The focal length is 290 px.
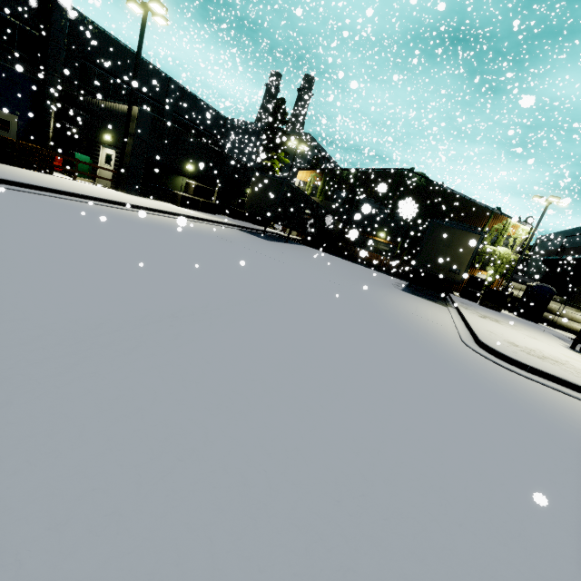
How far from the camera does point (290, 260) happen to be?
14492 mm

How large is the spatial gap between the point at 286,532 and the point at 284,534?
0.02 metres

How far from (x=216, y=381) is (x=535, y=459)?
164 inches

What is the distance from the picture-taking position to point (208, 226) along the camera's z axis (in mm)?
17266

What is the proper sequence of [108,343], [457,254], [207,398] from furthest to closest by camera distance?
[457,254] → [108,343] → [207,398]

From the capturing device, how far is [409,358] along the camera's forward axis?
6.01m

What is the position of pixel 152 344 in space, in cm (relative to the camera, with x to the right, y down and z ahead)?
(-168, 66, 353)

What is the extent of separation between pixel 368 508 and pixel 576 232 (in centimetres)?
4668

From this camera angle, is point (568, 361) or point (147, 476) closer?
point (147, 476)

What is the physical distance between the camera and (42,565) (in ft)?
4.63

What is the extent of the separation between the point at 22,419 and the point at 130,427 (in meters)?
0.71

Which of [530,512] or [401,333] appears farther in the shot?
[401,333]

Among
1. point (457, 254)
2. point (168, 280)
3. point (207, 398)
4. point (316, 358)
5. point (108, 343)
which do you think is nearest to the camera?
point (207, 398)

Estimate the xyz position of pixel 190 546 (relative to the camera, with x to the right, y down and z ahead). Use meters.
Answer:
(-0.58, 1.48, 1.67)

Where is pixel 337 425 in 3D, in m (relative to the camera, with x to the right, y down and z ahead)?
(0.51, 1.46, 3.14)

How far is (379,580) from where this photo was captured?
71.4 inches

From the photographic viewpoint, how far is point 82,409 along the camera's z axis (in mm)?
2338

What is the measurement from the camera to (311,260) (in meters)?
16.9

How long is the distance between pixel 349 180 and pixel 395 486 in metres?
33.5

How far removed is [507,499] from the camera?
9.37 feet

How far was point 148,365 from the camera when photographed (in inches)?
123

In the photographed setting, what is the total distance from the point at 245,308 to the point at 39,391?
363cm

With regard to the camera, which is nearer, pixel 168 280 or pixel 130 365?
pixel 130 365
